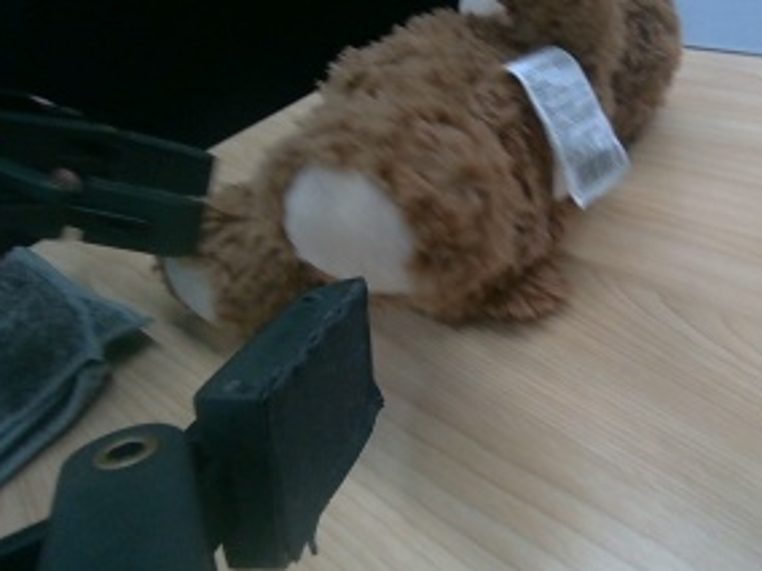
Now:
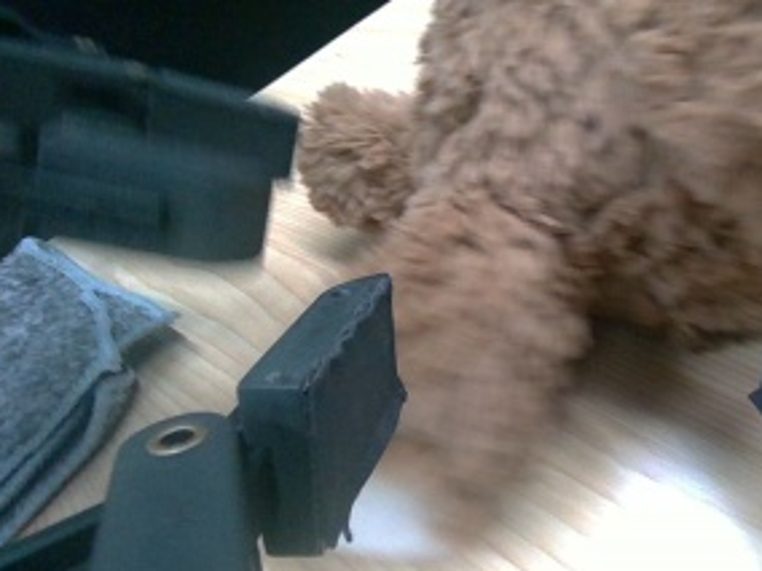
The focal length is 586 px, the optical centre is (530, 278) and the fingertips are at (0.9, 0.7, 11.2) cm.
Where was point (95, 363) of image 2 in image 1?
[80, 352]
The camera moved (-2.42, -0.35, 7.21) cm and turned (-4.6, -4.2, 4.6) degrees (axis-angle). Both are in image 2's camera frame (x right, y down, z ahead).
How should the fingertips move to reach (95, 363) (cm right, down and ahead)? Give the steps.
In image 1: (80, 352)
Lens distortion: small
Corrected for the turn = (80, 352) rotated by (4.6, 4.2, -4.6) degrees = (153, 334)
Disparity in x = 153 - 95 = 58 px
Pixels from centre = 153 - 530 = -377 px
Depth = (focal length × move right - pixels from centre × move ahead) / disparity = (586 × (-2.42) - (-377) × 7.21) / 58 = (-1418.12 - (-2718.17)) / 58 = 1300.05 / 58 = 22.4 cm
Right of the camera ≈ -16.8 cm
Down from the camera ≈ 3.3 cm
From the fingertips = (right, down, depth) - fingertips = (-16.8, 3.3, 22.4) - (0.9, 0.7, 11.2) = (-17.7, 2.6, 11.2) cm
Between the fingers? no
